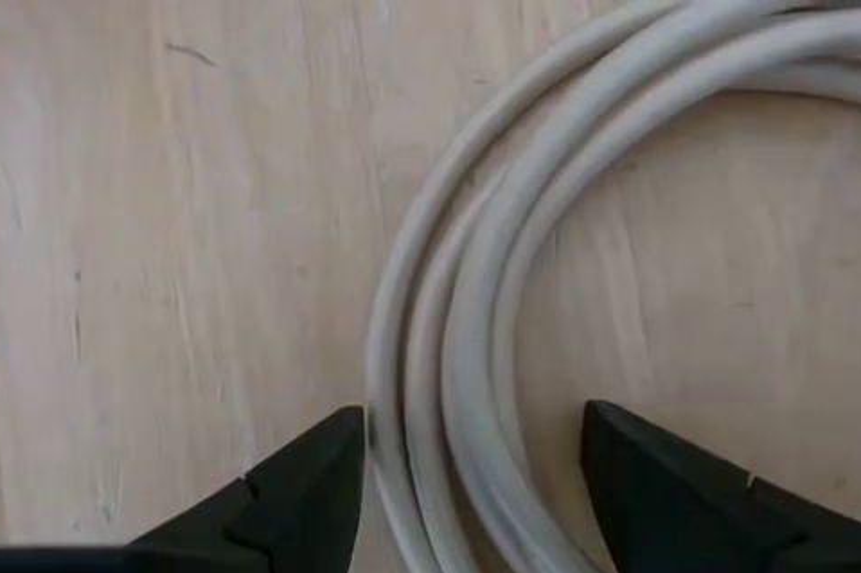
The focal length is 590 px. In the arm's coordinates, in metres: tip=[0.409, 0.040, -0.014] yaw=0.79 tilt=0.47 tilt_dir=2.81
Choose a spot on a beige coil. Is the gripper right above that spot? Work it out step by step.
Beige coil: at (558, 162)
Spot straight below the gripper: (470, 425)
Error right in the image: about 0.016 m
Error up in the image: about 0.043 m
Image right, in the arm's axes = (cos(yaw), sin(yaw)) = (cos(0.79), sin(0.79)) = (0.704, 0.710)
Image up, in the arm's axes = (-sin(yaw), cos(yaw)) = (-0.710, 0.704)
Move = error right * image right + error up * image up = 0.016 * (0.704, 0.710) + 0.043 * (-0.710, 0.704) = (-0.019, 0.042) m
Target = tip + move = (0.409, 0.040) + (-0.019, 0.042) = (0.390, 0.082) m
Length of the move = sqrt((-0.019)^2 + 0.042^2) = 0.046 m
Lined up (within 0.02 m)? 0.046 >= 0.02, so no
